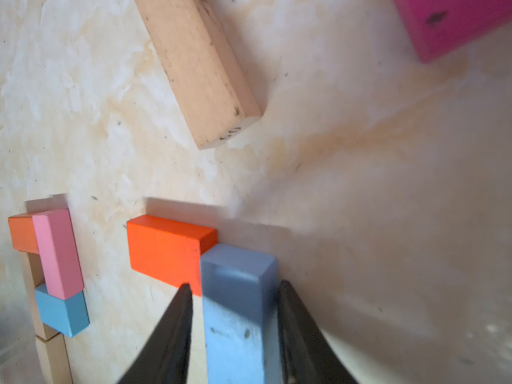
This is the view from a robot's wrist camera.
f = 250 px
- gripper aperture needed for the magenta block at pixel (x=55, y=243), in m?
= 0.029
- Find which of the light blue block at pixel (x=238, y=272) and the magenta block at pixel (x=55, y=243) lies farther from the camera.
= magenta block
- How long is the magenta block at pixel (x=55, y=243), measured along its longest visible side, in m?
= 0.062
- Judging from the image, how far is the light blue block at pixel (x=238, y=272) from the magenta block at pixel (x=55, y=243), in m?
= 0.159
